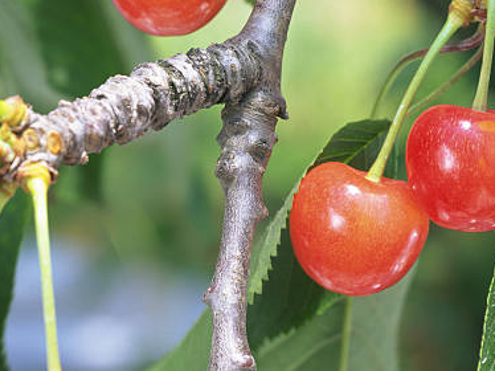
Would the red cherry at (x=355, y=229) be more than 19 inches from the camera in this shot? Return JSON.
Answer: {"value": false}
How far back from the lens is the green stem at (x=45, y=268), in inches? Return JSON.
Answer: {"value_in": 8.0}
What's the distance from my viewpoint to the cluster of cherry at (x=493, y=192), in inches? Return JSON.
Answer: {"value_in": 9.3}
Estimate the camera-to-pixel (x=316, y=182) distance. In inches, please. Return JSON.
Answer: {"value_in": 9.6}
